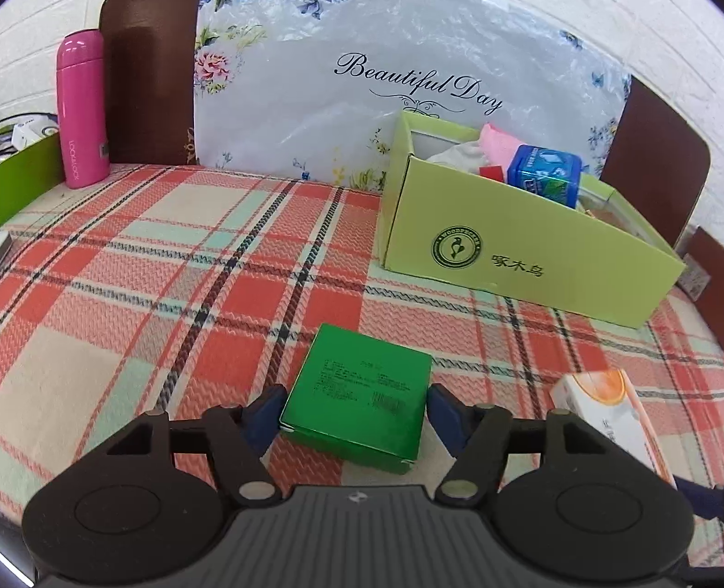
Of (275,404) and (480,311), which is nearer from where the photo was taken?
(275,404)

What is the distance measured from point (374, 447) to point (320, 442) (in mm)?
23

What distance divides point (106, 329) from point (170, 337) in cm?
4.5

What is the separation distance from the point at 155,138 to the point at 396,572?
45.7 cm

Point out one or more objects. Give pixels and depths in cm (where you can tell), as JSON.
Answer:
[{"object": "pink bottle", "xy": [81, 110]}, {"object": "flowered plastic bag", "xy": [362, 87], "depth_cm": 30.1}, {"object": "flat green box", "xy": [362, 392], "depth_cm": 14.7}, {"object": "carton", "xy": [524, 244], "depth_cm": 22.0}]

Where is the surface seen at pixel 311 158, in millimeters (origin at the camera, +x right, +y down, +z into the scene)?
(-54, -150, 355)

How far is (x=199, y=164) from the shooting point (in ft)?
1.178

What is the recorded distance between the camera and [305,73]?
0.956 ft

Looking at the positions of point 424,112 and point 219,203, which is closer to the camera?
point 219,203

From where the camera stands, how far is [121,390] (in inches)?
5.43

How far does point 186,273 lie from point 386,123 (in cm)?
24.5

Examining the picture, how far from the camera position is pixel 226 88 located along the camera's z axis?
299mm

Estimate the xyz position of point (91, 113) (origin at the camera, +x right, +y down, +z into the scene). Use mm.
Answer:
(-306, -212, 258)

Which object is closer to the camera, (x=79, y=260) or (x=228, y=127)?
(x=79, y=260)

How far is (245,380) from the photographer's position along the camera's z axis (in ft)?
0.532

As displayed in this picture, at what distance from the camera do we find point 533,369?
0.203m

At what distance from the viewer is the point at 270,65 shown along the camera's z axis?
11.22 inches

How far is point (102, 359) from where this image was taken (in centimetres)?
14.6
